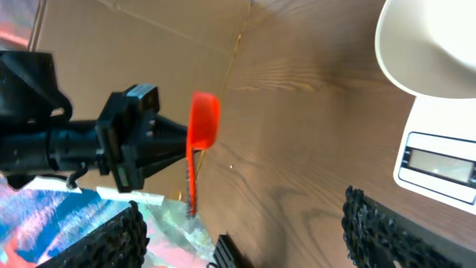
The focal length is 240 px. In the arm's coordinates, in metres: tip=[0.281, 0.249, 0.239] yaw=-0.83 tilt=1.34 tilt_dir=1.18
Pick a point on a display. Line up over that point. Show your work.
Display: at (451, 167)
Going straight down, the gripper lands: right of the image
Offset right in the image ~ 0.010 m (measured parallel to the ground, though from here the point appears left of the landing spot)
Offset up in the image ~ 0.083 m
Image right, in the arm's axes = (cos(yaw), sin(yaw)) = (cos(-0.83), sin(-0.83)) = (0.675, -0.738)
Image up, in the arm's axes = (-sin(yaw), cos(yaw)) = (0.738, 0.675)
Move = offset right * image right + offset up * image up = 0.010 * (0.675, -0.738) + 0.083 * (0.738, 0.675) = (0.068, 0.049) m
Goal = tip + move = (0.281, 0.249) + (0.068, 0.049) = (0.349, 0.298) m
Distance to move = sqrt(0.068**2 + 0.049**2) = 0.084 m
Lined up before moving (within 0.02 m)? 0.084 >= 0.02, so no
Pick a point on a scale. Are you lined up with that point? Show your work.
Scale: at (435, 166)
Going straight down, the gripper lands: right of the image
Offset right in the image ~ 0.000 m
Offset up in the image ~ 0.090 m
Image right, in the arm's axes = (cos(yaw), sin(yaw)) = (cos(-0.83), sin(-0.83)) = (0.675, -0.738)
Image up, in the arm's axes = (-sin(yaw), cos(yaw)) = (0.738, 0.675)
Move = offset right * image right + offset up * image up = 0.000 * (0.675, -0.738) + 0.090 * (0.738, 0.675) = (0.066, 0.061) m
Goal = tip + move = (0.281, 0.249) + (0.066, 0.061) = (0.347, 0.310) m
Distance to move = sqrt(0.066**2 + 0.061**2) = 0.090 m
Lined up (within 0.02 m)? 0.090 >= 0.02, so no
